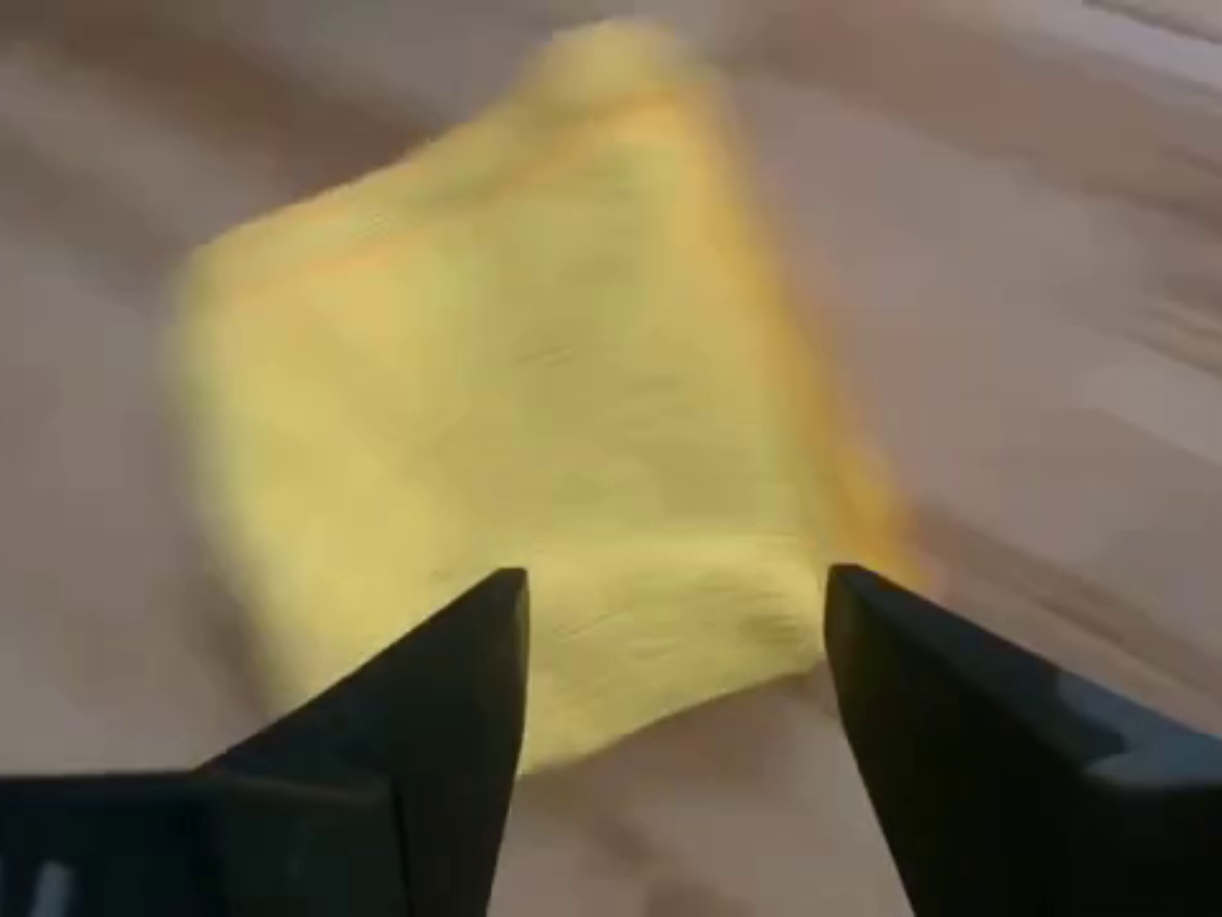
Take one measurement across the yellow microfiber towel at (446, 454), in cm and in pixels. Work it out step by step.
Actual size ≈ 16.1 cm
Edge pixels: (226, 551), (788, 306)
Size in the image = √((788 − 226)² + (551 − 306)²) = 613 px
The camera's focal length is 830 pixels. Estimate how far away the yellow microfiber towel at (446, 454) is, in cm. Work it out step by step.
Depth = focal length × actual size ÷ size in the image = 830 × 16.1 ÷ 613 = 21.8 cm
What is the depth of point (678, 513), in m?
0.20
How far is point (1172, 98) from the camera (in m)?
0.18
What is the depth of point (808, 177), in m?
0.20
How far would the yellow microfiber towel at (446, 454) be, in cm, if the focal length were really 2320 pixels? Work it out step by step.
Depth = focal length × actual size ÷ size in the image = 2320 × 16.1 ÷ 613 = 60.9 cm
